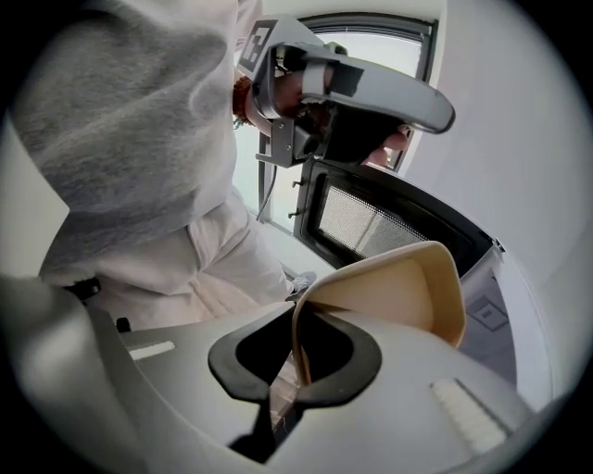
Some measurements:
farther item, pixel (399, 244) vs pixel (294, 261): Pixel (294, 261)
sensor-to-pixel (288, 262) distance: 1180 millimetres
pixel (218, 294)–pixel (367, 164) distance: 1169 millimetres
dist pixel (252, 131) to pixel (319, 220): 1103 millimetres
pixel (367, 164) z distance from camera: 189 millimetres
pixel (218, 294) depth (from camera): 931 millimetres
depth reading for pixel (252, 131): 958 millimetres
